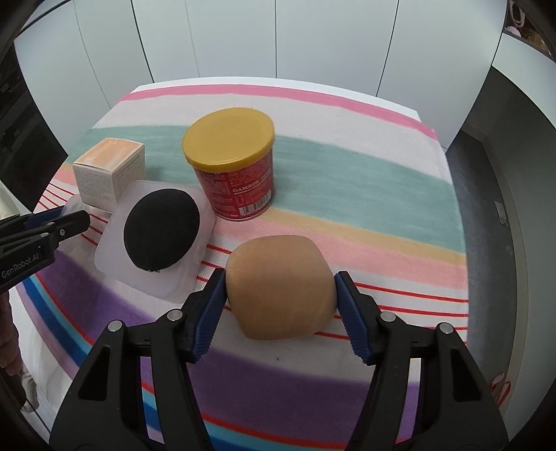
Q: Sweeping your eyes across from the left edge, would the striped cloth at (364, 180) be seen before or after the midpoint?
A: after
Q: Which half of the photo, right or left, would you crop off to get rid of the part of the striped cloth at (364, 180)?
A: right
Q: Reading the photo row by row from the top, which of the tan rounded sponge or the yellow lid would you reach first?
A: the yellow lid
Q: After turning the picture upside down, would the yellow lid end up nearer the bottom edge than the tan rounded sponge?
A: yes
